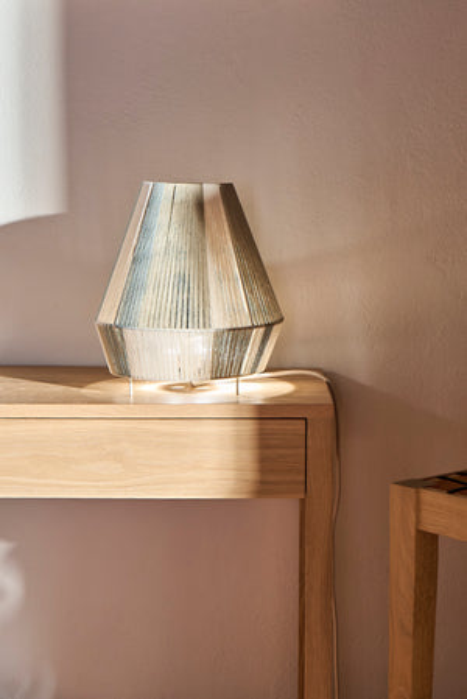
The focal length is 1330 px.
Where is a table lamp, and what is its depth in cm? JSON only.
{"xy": [189, 290], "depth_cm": 204.8}
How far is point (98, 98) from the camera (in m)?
2.35
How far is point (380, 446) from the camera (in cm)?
239.0
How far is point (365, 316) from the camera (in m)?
2.37
